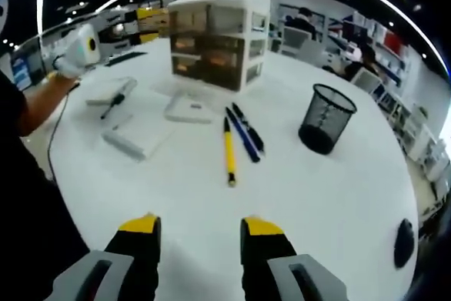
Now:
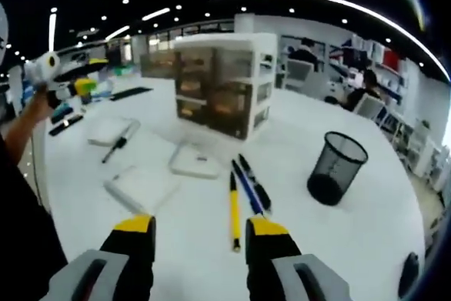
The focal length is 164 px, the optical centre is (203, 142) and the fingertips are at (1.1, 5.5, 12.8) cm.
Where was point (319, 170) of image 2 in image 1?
[310, 119]
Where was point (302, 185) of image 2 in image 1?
[293, 133]
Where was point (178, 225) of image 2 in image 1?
[174, 163]
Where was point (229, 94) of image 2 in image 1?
[223, 50]
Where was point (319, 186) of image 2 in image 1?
[309, 136]
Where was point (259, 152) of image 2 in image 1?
[252, 103]
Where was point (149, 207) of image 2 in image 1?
[147, 149]
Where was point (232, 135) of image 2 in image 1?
[226, 87]
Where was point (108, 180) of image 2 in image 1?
[107, 130]
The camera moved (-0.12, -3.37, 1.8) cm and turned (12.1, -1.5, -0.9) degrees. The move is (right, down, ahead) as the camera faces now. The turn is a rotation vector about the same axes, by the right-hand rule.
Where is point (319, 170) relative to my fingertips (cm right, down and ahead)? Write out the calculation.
Same point in image 1: (310, 119)
Lens distortion: too large to triangulate
Estimated depth ≈ 21.1 cm
Right of the camera ≈ 18.7 cm
Down from the camera ≈ 4.4 cm
Offset = (right, down, depth) − fingertips = (18.7, 4.4, 21.1) − (1.1, 5.5, 12.8) = (17.6, -1.1, 8.3) cm
Between the fingers? no
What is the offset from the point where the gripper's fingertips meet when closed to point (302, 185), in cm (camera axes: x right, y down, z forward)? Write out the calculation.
Same point in image 1: (293, 133)
Lens distortion: too large to triangulate
Estimated depth ≈ 24.8 cm
Right of the camera ≈ 17.8 cm
Down from the camera ≈ 7.6 cm
Offset = (right, down, depth) − fingertips = (17.8, 7.6, 24.8) − (1.1, 5.5, 12.8) = (16.7, 2.1, 12.0) cm
Between the fingers? no
